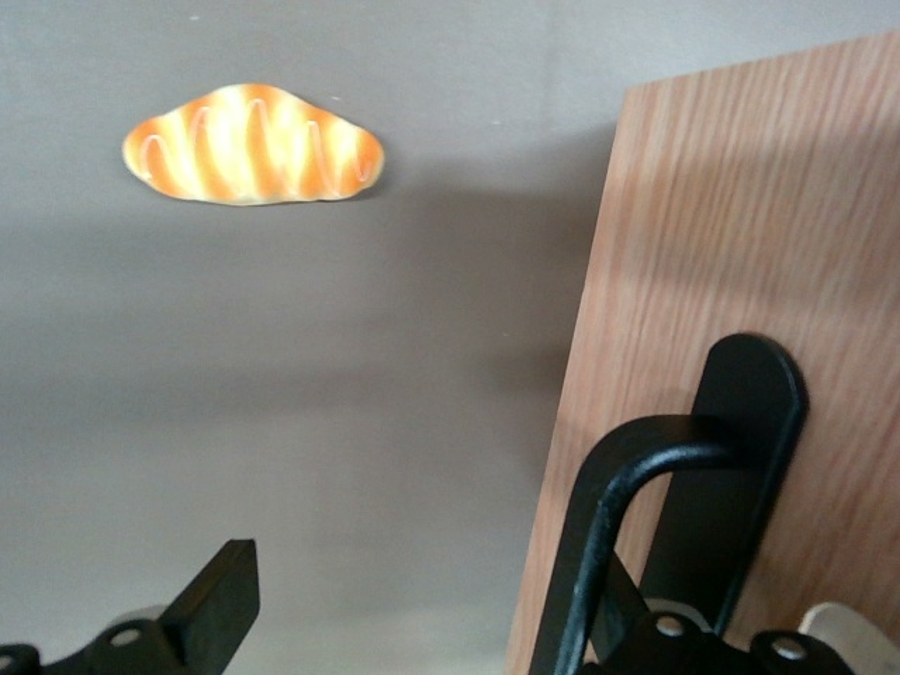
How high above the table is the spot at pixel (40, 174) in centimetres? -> 0.0 centimetres.
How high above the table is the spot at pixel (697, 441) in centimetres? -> 25.1 centimetres.
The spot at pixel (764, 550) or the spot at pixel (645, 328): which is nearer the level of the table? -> The spot at pixel (645, 328).
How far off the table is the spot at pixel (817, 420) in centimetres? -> 26.2 centimetres.
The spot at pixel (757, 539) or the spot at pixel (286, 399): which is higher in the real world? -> The spot at pixel (757, 539).
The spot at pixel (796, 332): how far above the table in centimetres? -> 24.9 centimetres.
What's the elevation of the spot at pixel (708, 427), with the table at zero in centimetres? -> 24.7 centimetres.
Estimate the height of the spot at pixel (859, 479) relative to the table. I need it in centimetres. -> 27.6 centimetres.
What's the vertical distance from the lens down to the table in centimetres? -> 35.5 centimetres.
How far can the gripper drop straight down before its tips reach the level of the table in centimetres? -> 22.0 centimetres.
